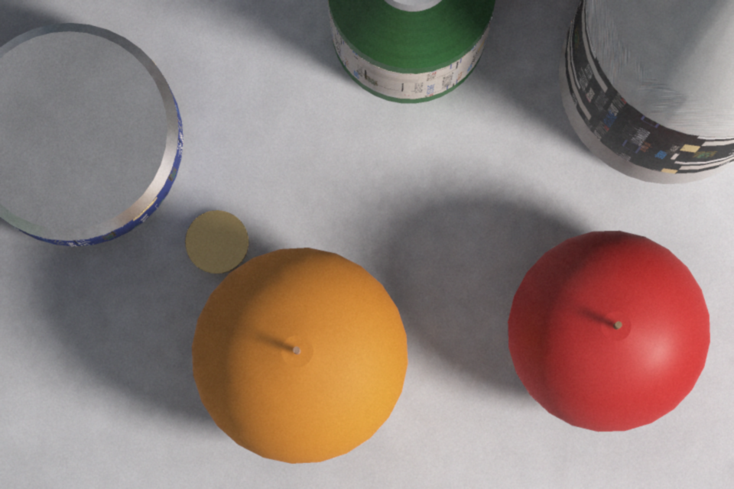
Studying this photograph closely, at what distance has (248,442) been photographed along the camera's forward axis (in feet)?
3.51

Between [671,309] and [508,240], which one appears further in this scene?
[508,240]

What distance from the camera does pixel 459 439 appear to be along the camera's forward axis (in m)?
1.12

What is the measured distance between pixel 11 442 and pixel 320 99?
0.18 m

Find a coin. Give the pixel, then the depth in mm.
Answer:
(216, 241), 1129 mm

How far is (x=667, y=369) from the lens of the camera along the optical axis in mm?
1062

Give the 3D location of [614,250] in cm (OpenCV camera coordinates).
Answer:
(9.3, 0.2, 107.0)

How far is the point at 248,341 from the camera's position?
1055 millimetres

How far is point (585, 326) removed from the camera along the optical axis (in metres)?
1.06

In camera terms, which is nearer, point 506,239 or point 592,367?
point 592,367

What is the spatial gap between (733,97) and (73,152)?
0.31 m

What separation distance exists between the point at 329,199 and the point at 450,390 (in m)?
0.09

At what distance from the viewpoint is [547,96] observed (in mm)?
1136

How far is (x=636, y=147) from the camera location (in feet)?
3.45

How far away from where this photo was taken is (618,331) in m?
1.06

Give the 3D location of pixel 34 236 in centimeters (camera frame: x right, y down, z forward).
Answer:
(-13.0, -0.3, 110.9)

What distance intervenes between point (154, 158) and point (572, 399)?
0.19 meters
